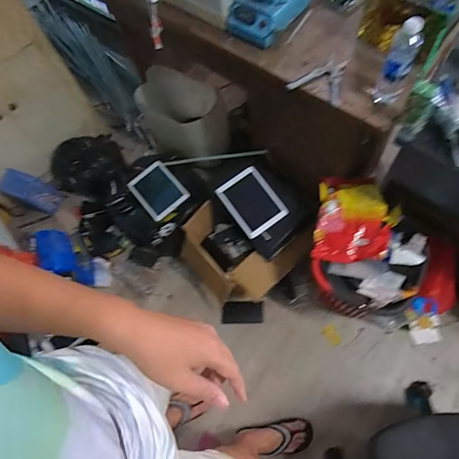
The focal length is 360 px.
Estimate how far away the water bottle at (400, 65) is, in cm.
81.7
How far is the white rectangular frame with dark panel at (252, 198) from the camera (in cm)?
134.0
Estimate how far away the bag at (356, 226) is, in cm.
114.9
